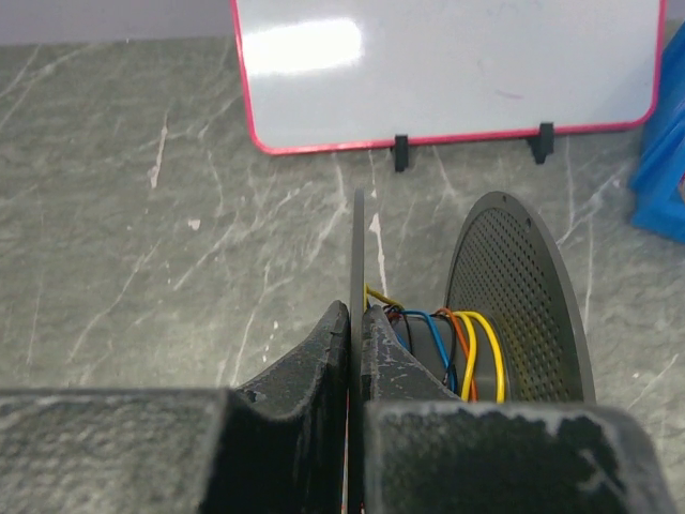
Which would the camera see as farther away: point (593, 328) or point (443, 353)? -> point (593, 328)
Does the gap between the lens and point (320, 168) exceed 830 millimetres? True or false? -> false
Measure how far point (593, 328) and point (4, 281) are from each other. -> 544 millimetres
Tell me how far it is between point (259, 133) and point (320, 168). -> 70 millimetres
